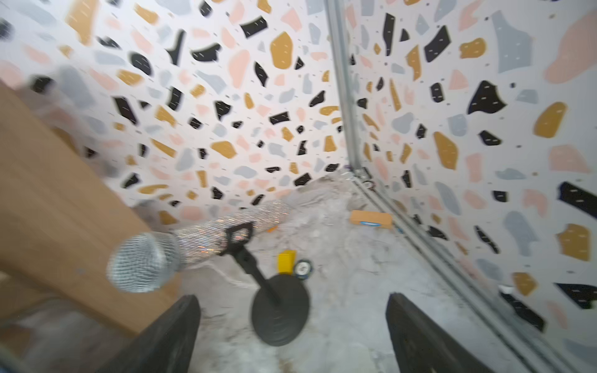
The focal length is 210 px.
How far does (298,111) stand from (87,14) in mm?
409

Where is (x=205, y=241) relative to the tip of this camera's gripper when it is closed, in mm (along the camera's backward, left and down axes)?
(-128, 96, 6)

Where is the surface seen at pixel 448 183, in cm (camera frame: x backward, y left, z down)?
(-34.5, -25.4, -0.2)

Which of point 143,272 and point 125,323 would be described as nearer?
point 143,272

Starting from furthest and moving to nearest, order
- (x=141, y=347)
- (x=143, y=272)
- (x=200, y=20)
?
(x=200, y=20) → (x=143, y=272) → (x=141, y=347)

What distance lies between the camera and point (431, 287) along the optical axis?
34.3 centimetres

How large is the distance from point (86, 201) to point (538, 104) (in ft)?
2.013

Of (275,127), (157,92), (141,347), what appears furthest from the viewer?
(275,127)

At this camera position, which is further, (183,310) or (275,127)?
(275,127)

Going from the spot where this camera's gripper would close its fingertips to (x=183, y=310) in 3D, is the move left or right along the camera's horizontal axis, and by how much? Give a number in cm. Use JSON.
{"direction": "left", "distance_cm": 4.5}

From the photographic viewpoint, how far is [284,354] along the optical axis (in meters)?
0.332

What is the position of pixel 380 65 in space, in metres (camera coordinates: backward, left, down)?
(-0.393, -0.162, -0.209)

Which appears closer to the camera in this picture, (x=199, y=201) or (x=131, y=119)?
(x=131, y=119)

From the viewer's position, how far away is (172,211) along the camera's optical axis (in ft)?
1.903

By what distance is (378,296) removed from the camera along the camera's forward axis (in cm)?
35.4

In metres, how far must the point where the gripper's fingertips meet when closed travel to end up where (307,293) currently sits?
0.313

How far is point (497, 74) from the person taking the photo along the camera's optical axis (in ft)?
0.738

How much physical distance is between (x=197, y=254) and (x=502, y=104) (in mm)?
363

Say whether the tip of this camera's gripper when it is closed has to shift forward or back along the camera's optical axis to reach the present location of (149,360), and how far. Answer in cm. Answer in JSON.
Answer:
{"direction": "back", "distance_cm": 3.1}

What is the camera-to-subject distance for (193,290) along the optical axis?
47.0cm

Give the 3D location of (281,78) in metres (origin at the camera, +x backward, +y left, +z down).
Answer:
(-0.480, 0.029, -0.229)

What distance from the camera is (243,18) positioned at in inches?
15.91

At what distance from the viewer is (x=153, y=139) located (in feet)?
1.555

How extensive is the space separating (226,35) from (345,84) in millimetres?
278

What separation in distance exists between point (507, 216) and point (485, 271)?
0.397 ft

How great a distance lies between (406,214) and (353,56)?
0.350 meters

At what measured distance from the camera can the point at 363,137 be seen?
1.807 ft
